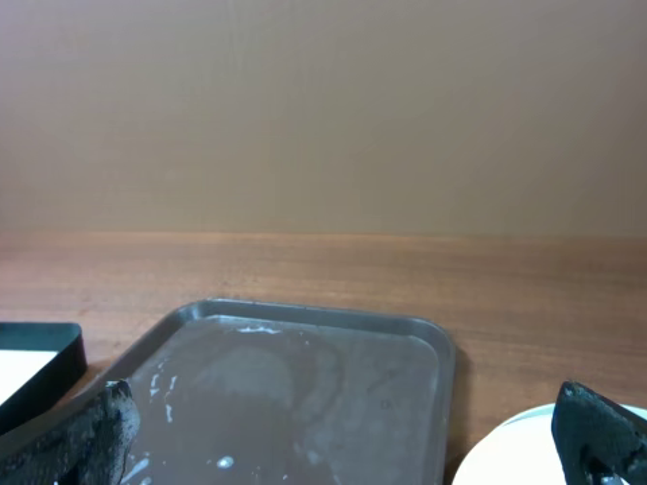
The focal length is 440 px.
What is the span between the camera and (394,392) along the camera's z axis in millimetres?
349

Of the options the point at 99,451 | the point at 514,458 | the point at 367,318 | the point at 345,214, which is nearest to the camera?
the point at 99,451

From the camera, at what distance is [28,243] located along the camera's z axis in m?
0.757

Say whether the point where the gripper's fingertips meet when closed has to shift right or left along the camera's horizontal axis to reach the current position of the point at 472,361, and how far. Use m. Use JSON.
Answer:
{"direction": "right", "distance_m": 0.125}

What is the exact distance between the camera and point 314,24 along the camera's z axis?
1.755 feet

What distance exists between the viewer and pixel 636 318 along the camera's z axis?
399mm

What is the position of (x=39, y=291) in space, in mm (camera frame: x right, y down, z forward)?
(-371, 65, 587)

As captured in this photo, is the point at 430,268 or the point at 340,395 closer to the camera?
the point at 340,395

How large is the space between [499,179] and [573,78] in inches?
5.55

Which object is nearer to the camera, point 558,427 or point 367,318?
point 558,427

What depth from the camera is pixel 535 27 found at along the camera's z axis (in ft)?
1.543

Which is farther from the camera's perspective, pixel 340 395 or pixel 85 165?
pixel 85 165

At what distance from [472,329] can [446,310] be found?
0.039 metres

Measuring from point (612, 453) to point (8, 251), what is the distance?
86.8 centimetres

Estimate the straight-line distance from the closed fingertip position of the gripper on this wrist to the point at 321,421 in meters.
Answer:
0.258

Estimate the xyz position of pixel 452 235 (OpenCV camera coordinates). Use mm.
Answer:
(181, -10, 606)

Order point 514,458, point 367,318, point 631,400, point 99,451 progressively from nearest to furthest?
point 99,451 < point 514,458 < point 631,400 < point 367,318

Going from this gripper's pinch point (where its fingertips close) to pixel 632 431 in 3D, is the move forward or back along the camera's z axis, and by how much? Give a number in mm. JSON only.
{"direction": "back", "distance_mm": 27}

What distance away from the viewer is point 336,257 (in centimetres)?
58.4

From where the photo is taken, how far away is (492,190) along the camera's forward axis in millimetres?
563

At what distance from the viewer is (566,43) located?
0.469m

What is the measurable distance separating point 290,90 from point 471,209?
28.9 centimetres

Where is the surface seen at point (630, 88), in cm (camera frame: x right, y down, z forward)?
(34.4, -17.3, 47.0)

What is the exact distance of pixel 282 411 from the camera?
346 millimetres

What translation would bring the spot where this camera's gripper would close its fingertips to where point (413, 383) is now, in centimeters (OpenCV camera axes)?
(7.0, 8.1, 26.2)

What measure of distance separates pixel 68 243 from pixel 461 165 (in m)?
0.634

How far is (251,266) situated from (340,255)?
0.119m
